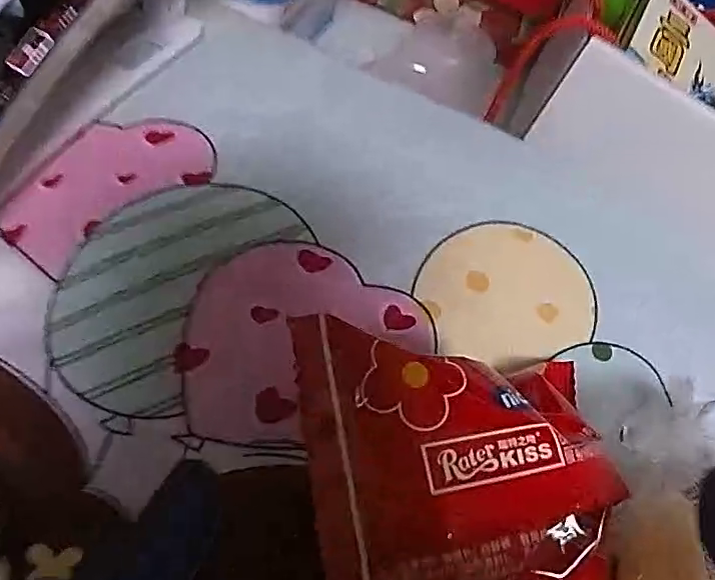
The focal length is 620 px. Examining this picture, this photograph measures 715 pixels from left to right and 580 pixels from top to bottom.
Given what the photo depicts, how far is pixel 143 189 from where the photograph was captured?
6.58 inches

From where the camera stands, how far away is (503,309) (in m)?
0.176

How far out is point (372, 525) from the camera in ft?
0.333

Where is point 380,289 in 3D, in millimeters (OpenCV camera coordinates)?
(6, 0, 169)

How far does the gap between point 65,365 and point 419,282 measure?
0.098 metres

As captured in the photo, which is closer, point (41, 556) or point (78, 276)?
point (41, 556)

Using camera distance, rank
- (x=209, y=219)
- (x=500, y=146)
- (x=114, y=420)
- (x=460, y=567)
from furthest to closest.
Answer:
(x=500, y=146) > (x=209, y=219) > (x=114, y=420) > (x=460, y=567)

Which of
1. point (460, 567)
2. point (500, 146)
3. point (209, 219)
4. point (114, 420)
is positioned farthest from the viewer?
point (500, 146)

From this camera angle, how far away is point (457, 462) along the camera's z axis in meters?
0.106

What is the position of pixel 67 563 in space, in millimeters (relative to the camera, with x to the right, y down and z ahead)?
(-65, 57, 113)

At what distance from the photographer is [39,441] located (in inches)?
4.97

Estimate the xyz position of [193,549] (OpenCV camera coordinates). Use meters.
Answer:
(-0.030, 0.045, 0.100)

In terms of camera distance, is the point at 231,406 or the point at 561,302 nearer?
the point at 231,406

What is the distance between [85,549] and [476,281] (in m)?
0.128

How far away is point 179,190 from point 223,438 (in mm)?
72

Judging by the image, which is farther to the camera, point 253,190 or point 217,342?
point 253,190

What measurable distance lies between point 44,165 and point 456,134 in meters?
0.139

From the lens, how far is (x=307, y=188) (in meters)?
0.181

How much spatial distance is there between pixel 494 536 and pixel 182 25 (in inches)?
7.68

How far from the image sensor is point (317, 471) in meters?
0.107

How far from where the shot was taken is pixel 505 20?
1.083 feet

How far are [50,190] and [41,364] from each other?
0.173ft

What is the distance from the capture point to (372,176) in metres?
0.190
